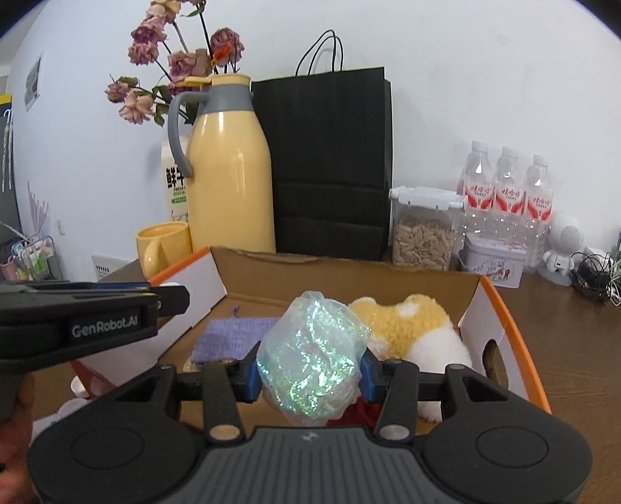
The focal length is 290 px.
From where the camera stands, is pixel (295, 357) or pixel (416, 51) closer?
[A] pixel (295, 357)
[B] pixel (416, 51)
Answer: [A]
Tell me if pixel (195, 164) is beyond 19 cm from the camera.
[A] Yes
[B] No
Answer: [A]
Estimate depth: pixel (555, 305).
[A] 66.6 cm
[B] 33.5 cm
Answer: [B]
